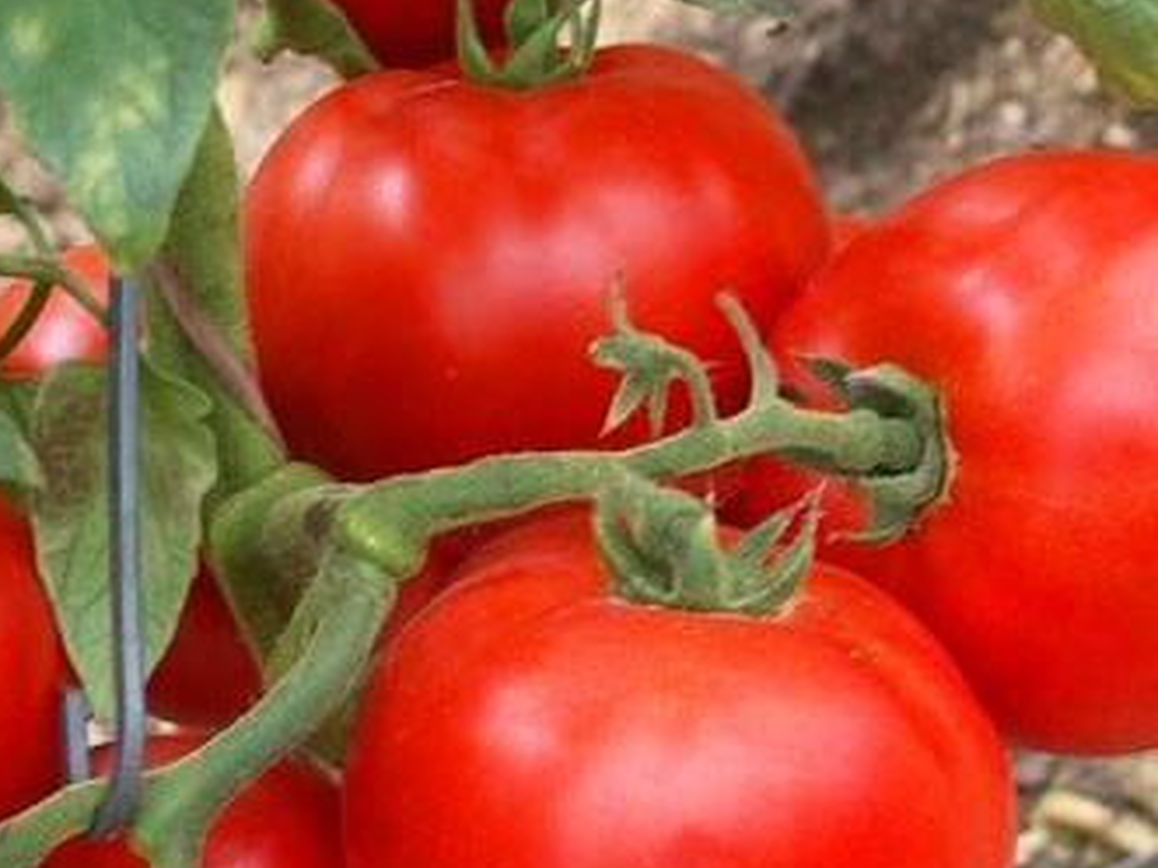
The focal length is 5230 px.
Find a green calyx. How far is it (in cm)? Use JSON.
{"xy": [697, 551], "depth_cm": 58.3}
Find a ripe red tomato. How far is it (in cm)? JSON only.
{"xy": [673, 841], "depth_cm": 57.1}
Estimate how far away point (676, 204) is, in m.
0.66
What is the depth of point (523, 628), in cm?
58.9
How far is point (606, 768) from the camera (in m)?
0.57
